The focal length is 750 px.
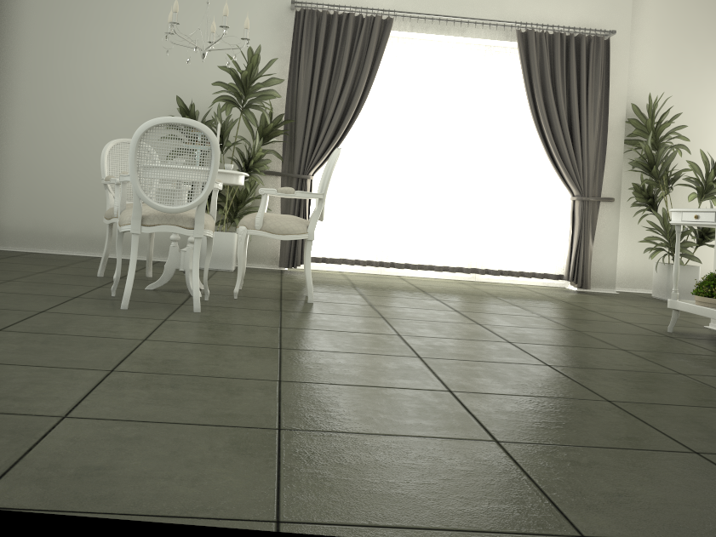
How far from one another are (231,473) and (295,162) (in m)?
5.64

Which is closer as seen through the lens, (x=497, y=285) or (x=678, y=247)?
(x=678, y=247)

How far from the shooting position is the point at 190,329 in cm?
362

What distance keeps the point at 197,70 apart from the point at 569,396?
5.57m

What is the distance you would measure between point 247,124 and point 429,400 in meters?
4.94

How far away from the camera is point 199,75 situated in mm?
7295

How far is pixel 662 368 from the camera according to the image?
3.62 m

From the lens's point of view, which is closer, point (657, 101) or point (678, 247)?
point (678, 247)

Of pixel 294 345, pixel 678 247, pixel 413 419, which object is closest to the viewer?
pixel 413 419

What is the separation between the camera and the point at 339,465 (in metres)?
1.89

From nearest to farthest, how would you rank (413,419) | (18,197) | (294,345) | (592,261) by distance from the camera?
(413,419) → (294,345) → (18,197) → (592,261)

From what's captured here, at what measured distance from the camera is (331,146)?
717 centimetres

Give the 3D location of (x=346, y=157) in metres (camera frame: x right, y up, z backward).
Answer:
(-0.11, 1.12, -7.48)

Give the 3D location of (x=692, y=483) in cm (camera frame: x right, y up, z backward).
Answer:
(84, -53, -199)

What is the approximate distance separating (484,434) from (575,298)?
494 cm

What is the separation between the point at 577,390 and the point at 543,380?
159mm

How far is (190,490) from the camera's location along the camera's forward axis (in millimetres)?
1649

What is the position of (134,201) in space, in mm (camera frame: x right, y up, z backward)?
(-1221, 365, -4050)

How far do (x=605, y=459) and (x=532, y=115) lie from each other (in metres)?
5.77

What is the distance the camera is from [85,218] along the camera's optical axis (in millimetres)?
7298

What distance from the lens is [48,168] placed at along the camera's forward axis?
7.22 metres

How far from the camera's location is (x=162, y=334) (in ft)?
11.2
